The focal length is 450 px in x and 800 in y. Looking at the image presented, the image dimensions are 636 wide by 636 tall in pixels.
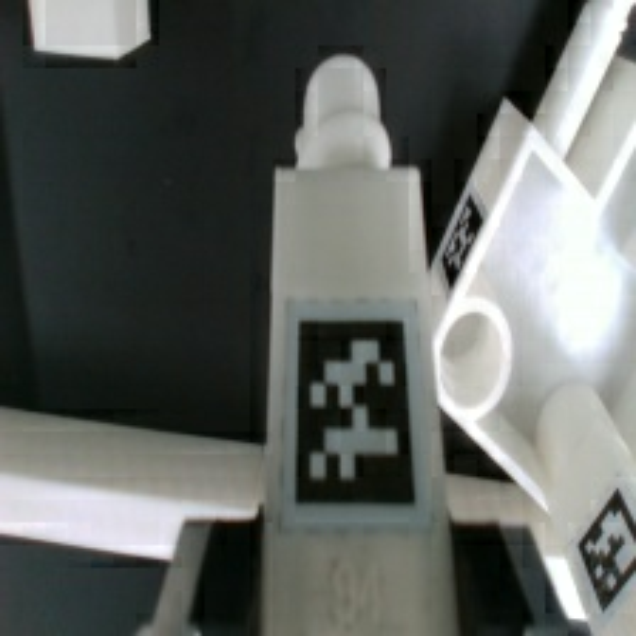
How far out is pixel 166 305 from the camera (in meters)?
0.218

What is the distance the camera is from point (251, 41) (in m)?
0.187

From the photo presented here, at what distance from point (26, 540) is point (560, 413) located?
287 mm

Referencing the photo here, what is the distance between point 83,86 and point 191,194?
51 mm

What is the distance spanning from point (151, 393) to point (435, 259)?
5.74 inches

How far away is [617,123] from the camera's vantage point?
172mm

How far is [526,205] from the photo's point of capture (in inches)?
7.74

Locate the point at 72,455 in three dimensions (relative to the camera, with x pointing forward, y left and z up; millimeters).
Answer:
(219, 121, -39)

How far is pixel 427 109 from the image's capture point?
0.627ft

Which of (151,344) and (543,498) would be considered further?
(151,344)

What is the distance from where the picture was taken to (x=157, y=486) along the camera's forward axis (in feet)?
0.690

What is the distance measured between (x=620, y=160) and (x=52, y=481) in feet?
0.825

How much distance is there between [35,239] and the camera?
0.213m

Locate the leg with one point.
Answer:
[362, 313]

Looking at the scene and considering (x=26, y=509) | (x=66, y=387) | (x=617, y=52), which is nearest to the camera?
(x=617, y=52)

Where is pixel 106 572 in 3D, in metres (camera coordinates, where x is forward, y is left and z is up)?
(0.260, 0.125, -0.084)

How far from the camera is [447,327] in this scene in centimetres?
18.1

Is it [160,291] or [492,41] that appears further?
[160,291]
